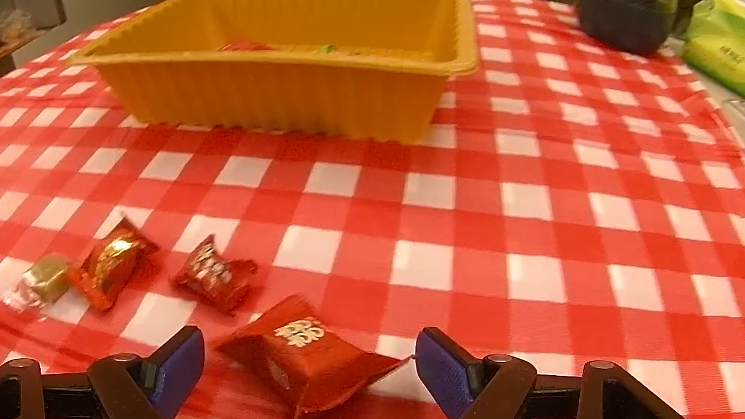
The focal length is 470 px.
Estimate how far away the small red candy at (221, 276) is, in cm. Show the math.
True span: about 3.2 cm
Edge pixels: (189, 256), (248, 293)
Apparent span = sqrt((248 - 189)^2 + (293 - 256)^2) = 70 px
Distance = focal length * true span / apparent span = 470 * 3.2 / 70 = 21.5 cm
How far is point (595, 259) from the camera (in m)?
0.20
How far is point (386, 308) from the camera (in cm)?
19.8
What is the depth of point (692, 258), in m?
0.19
